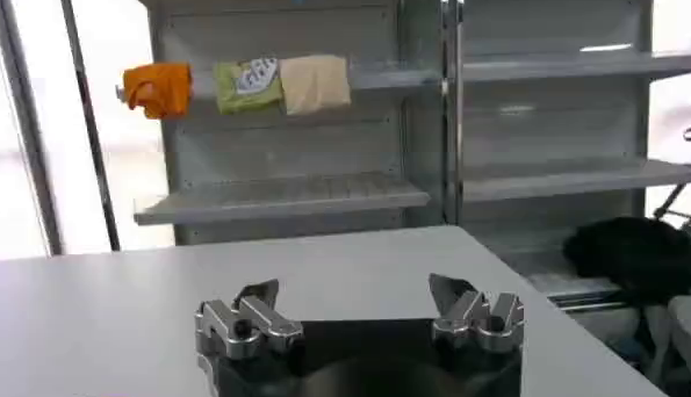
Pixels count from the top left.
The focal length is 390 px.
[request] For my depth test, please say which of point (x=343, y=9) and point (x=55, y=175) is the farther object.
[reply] point (x=55, y=175)
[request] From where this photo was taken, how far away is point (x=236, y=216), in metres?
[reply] 1.17
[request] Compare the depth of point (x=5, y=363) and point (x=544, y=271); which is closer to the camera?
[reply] point (x=5, y=363)
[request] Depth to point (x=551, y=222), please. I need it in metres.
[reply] 1.59
